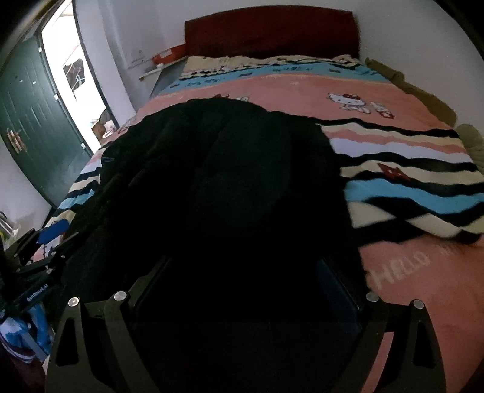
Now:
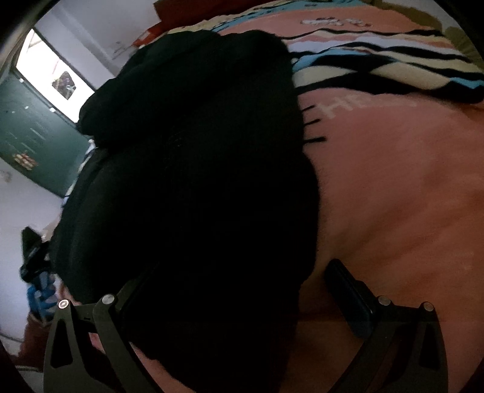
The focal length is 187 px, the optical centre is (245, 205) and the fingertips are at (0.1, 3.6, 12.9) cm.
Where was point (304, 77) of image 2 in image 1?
[359, 214]
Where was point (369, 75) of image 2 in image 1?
[404, 222]
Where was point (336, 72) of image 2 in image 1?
[382, 216]
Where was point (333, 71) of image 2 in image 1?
[380, 214]
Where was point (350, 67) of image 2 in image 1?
[392, 211]
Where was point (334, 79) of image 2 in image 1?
[380, 223]
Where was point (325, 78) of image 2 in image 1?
[374, 222]
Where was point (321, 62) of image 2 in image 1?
[373, 202]
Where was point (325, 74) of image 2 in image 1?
[374, 216]
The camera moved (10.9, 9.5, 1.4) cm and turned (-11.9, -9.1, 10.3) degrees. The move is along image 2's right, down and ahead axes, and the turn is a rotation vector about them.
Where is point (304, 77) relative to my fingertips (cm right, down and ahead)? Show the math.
In image 1: (359, 214)
Lens distortion: large, but it mostly cancels out here
With the camera's turn undone = (359, 214) rotated by (11.9, 9.1, -10.3) degrees = (404, 147)
Shift in x = 404 − 304 = 100 px
Pixels from centre = 404 − 245 = 159 px
Depth = (focal length × move right − pixels from centre × move ahead) ÷ shift = (187 × 10.9 − 159 × 1.4) ÷ 100 = (2038.3 − 222.6) ÷ 100 = 1815.7 ÷ 100 = 18.2 cm
Right of the camera ≈ 7.3 cm
Down from the camera ≈ -15.8 cm
From the fingertips = (right, down, depth) − fingertips = (7.3, -15.8, 18.2) − (0.1, 3.6, 12.9) = (7.2, -19.4, 5.3) cm
Between the fingers? no
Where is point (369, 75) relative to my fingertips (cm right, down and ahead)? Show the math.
In image 1: (404, 222)
Lens distortion: too large to triangulate
Depth ≈ 13.6 cm
Right of the camera ≈ 14.0 cm
Down from the camera ≈ -14.8 cm
From the fingertips = (right, down, depth) − fingertips = (14.0, -14.8, 13.6) − (0.1, 3.6, 12.9) = (13.9, -18.4, 0.7) cm
Between the fingers? no
